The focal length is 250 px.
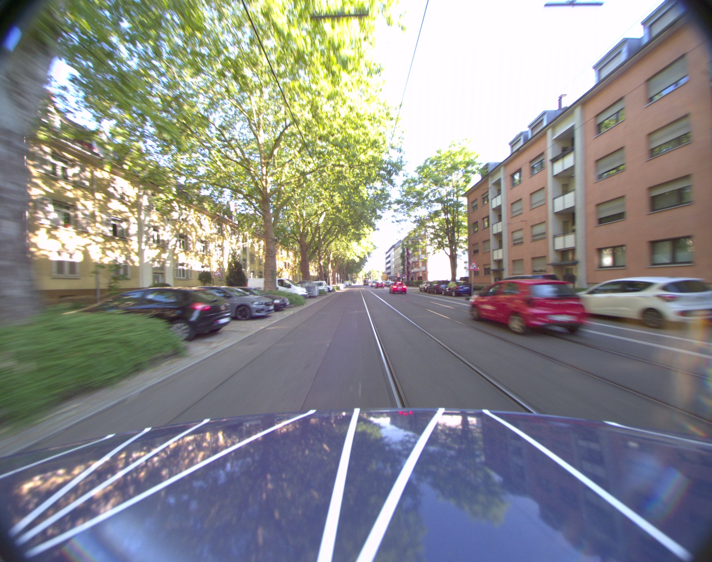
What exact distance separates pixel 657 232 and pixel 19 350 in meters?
22.6

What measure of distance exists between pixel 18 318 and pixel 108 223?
19086mm

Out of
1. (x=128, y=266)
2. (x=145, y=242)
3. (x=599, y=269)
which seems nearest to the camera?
(x=599, y=269)

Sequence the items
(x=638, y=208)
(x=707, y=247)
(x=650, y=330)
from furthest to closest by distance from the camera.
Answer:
(x=638, y=208) → (x=707, y=247) → (x=650, y=330)

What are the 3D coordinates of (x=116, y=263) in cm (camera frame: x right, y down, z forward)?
(-1769, -148, 1836)

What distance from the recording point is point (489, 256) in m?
29.5

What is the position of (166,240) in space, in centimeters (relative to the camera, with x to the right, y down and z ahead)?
(-1746, -398, 2283)

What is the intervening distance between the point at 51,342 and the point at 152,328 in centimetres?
130

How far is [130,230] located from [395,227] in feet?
99.1

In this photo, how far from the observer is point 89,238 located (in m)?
16.5

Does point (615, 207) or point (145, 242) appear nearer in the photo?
point (615, 207)

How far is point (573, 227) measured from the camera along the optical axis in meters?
19.4

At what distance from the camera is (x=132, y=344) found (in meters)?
4.55

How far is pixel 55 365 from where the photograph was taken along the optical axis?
347 centimetres

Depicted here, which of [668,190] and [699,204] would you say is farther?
[668,190]

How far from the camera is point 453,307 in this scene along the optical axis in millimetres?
15218

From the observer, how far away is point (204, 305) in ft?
22.7

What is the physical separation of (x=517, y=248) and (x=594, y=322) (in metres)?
22.0

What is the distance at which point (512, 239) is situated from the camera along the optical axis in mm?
25152

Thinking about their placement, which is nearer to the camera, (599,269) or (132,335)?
(132,335)

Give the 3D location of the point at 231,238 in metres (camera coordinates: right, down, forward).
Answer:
(-17.92, -6.45, 35.61)

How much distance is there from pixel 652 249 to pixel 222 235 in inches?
1535

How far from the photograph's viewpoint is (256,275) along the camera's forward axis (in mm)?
43684
